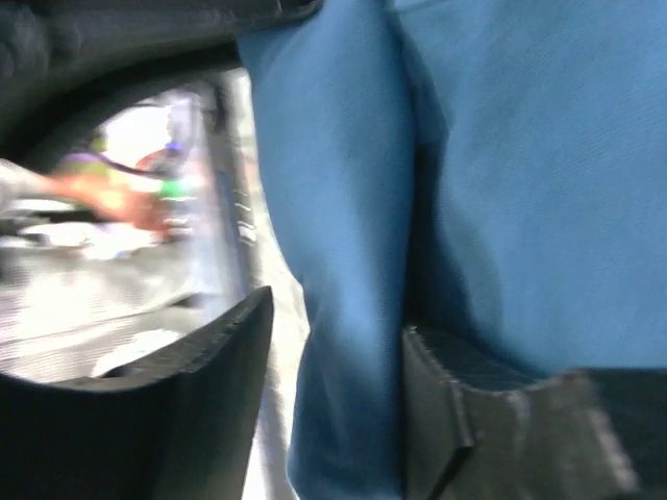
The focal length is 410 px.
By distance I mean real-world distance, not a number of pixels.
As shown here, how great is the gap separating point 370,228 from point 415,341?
0.113 feet

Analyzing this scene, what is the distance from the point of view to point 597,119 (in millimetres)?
78

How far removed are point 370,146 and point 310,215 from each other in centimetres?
2.9

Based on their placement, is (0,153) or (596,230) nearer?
(596,230)

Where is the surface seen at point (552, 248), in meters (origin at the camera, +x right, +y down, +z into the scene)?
(0.047, 0.000, 0.091)

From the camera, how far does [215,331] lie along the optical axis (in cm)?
10.0

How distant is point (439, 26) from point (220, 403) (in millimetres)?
107

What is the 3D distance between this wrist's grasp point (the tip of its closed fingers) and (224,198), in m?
0.299

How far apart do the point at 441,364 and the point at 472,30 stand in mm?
78

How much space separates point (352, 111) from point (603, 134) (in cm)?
6.2

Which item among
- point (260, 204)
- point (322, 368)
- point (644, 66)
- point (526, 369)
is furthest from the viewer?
point (260, 204)

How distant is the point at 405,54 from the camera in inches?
4.60

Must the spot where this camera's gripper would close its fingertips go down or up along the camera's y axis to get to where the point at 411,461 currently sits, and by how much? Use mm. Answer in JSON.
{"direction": "down", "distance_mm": 32}

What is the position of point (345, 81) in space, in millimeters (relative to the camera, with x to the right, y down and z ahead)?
(1, -47, 115)

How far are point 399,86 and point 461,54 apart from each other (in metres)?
0.019

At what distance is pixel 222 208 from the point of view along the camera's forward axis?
42.8cm

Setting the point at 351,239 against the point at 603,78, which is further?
the point at 351,239

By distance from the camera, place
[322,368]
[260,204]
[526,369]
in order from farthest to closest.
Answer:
[260,204] > [322,368] > [526,369]

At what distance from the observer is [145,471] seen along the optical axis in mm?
62

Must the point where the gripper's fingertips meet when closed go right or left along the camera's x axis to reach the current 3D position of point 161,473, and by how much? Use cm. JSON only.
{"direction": "left", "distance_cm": 2.4}

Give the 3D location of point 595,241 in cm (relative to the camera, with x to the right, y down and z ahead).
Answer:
(5.2, -0.1, 8.3)

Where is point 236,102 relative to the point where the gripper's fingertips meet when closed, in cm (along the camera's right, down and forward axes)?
(-8.1, -13.6, 18.2)

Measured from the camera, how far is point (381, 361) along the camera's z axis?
112 millimetres

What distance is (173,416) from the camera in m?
0.065

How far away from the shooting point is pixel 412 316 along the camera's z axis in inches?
4.63

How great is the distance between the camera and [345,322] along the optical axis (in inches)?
4.64

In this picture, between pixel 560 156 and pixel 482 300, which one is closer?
pixel 560 156
